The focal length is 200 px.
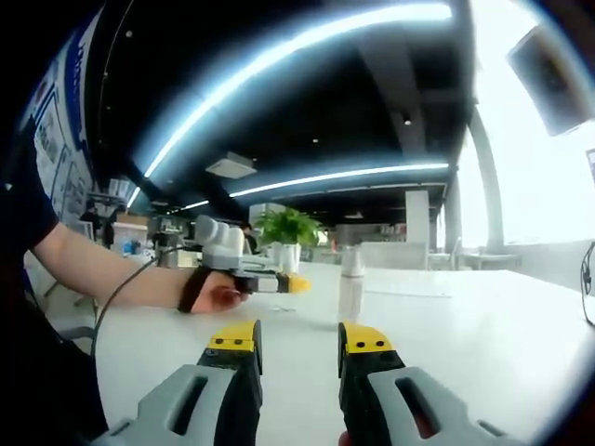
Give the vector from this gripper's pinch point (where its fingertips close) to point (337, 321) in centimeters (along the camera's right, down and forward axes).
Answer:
(3.9, 9.3, 16.5)

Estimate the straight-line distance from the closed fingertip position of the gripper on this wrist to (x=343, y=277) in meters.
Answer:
0.149

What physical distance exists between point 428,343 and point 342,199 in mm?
5320

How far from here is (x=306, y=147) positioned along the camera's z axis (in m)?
3.296

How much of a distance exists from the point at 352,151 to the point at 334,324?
3491mm

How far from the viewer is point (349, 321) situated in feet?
0.856

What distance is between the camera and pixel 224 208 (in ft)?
17.007

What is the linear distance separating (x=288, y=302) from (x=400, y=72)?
2.524m

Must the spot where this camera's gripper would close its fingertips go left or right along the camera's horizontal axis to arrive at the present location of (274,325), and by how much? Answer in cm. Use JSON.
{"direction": "left", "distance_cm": 5.8}

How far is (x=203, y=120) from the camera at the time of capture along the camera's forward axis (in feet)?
8.164

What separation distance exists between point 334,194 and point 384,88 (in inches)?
137.30

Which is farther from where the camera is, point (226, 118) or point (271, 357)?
point (226, 118)

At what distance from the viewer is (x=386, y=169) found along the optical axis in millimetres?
3641

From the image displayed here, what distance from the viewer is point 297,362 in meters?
0.170

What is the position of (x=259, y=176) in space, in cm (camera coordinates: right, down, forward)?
(-107.3, -123.6, 433.8)

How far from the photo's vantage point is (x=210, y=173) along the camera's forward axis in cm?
408.1

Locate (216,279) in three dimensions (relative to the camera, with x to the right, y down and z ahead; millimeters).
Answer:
(-136, 74, 268)

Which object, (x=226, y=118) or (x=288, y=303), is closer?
(x=288, y=303)

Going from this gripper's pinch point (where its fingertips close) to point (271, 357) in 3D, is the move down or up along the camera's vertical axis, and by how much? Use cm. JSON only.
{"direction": "down", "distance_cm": 8.0}

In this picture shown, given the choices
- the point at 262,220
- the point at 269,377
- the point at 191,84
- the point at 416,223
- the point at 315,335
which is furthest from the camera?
the point at 416,223

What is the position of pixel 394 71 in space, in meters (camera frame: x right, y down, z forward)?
(1.000, -1.805, 1.525)

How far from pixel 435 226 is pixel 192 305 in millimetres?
5918

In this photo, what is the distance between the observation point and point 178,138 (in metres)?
2.695

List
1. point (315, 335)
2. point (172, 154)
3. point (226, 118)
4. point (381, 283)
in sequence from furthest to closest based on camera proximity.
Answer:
point (172, 154) > point (226, 118) > point (381, 283) > point (315, 335)

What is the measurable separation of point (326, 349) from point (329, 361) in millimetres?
27

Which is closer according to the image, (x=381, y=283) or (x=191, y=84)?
(x=381, y=283)

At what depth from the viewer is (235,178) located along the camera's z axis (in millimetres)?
4337
